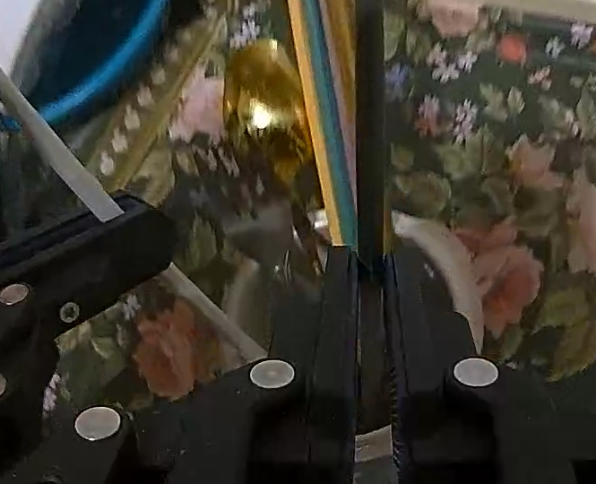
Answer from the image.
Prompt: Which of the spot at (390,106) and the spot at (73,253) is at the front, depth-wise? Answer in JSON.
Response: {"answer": "spot at (73,253)"}

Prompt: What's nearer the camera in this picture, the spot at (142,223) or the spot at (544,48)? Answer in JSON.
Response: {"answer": "spot at (142,223)"}

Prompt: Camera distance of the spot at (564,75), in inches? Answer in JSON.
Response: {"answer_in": 11.6}

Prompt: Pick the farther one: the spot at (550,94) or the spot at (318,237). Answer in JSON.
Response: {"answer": "spot at (550,94)"}

